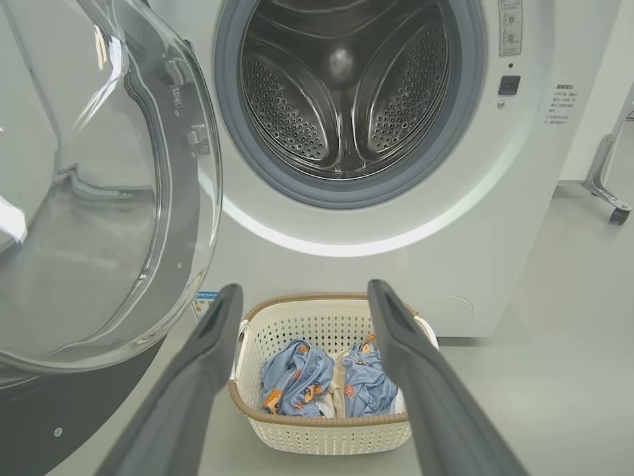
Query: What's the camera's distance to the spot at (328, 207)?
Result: ~50.4 cm
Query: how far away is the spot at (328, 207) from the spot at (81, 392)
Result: ~38.1 cm
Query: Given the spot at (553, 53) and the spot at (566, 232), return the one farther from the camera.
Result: The spot at (566, 232)
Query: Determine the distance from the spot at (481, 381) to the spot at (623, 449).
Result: ~21.3 cm
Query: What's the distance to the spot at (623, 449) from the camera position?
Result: ~46.7 cm
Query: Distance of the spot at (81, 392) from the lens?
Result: ~20.6 cm
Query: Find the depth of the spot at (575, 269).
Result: ~83.5 cm
